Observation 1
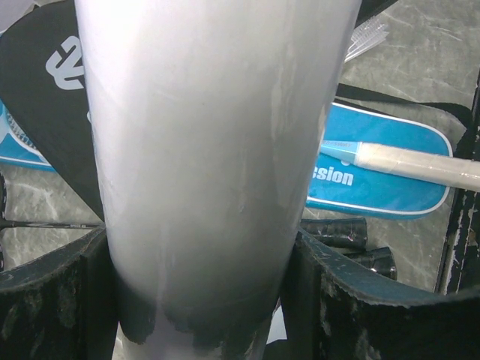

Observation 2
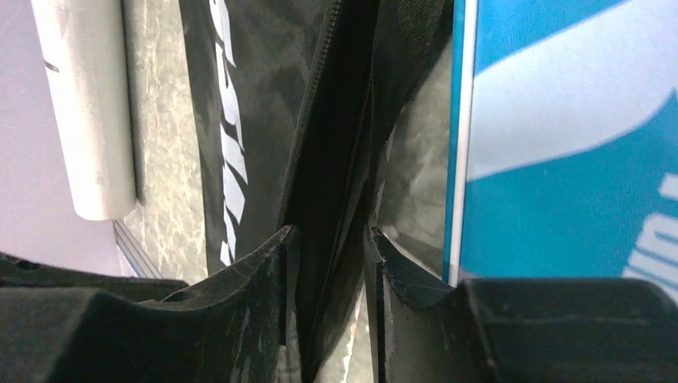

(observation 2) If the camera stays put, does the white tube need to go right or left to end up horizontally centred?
Right.
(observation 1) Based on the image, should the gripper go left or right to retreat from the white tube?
Left.
